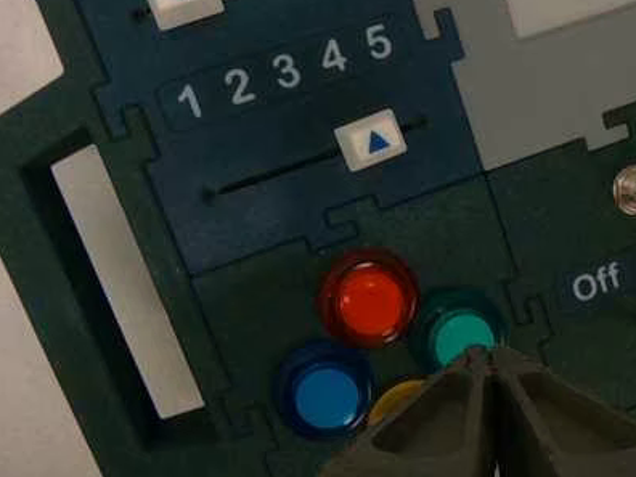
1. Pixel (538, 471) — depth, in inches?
3.9 in from the camera.
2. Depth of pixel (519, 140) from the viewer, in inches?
It's roughly 8.9 in from the lens.
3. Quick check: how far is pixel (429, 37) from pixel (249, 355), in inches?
It comes to 4.6 in.
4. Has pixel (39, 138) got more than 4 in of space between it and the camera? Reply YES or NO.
YES
